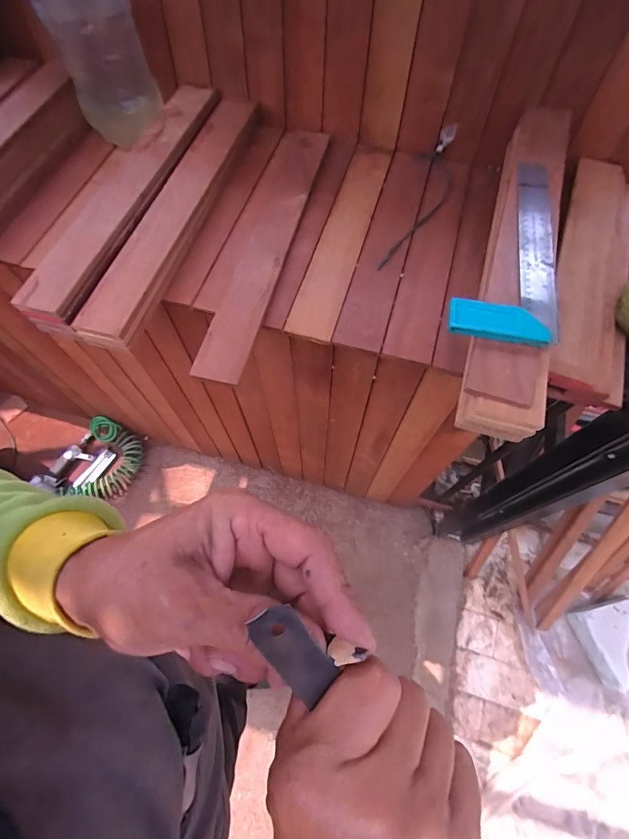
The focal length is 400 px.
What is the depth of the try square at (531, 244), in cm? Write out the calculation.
Endpoints: (520, 163), (520, 345)
Actual size ≈ 21.0 cm
Size in the image = 345 - 163 = 182 px
Depth = focal length * actual size / size in the image = 400 * 21.0 / 182 = 46.2 cm
